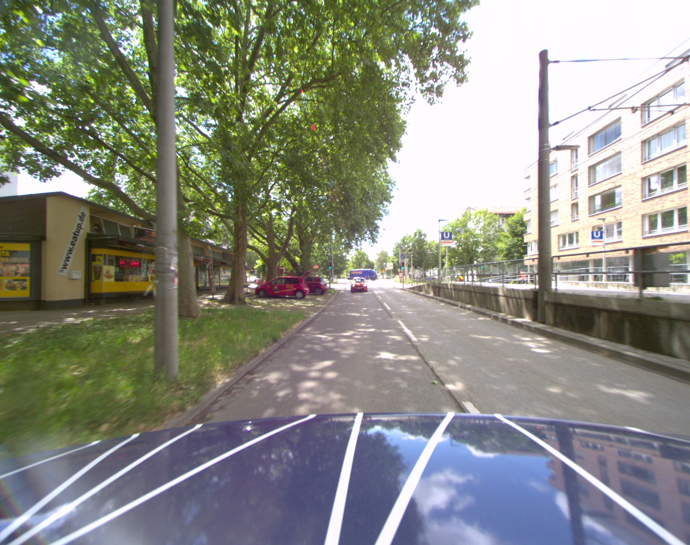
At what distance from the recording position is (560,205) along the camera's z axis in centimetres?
2714

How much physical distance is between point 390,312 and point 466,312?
3.15 metres

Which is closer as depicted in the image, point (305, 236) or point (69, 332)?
point (69, 332)

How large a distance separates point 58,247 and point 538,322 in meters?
16.4

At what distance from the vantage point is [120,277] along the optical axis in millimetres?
13251

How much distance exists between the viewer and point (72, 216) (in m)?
11.3

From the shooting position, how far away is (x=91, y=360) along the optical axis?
180 inches

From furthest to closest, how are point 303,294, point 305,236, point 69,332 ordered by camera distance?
1. point 305,236
2. point 303,294
3. point 69,332

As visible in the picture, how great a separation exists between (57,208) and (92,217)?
2014 mm

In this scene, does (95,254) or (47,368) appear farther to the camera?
(95,254)

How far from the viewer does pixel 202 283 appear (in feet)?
81.3

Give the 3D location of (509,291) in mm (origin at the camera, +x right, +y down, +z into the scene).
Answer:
(5655, 660, 8832)

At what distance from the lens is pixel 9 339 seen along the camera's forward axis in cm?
646

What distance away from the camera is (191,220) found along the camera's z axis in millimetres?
55622

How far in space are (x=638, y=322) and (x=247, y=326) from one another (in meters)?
8.44

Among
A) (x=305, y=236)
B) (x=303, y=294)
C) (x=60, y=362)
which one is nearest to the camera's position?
(x=60, y=362)

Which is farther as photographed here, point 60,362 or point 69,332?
point 69,332

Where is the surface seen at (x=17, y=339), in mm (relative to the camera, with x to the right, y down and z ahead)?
(-7276, 1514, 6440)

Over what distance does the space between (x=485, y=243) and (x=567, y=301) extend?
182ft

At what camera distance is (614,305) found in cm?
465

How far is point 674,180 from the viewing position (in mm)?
16992

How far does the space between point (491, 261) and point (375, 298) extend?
41.3m

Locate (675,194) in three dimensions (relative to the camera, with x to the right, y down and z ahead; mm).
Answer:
(22104, -5206, 16645)
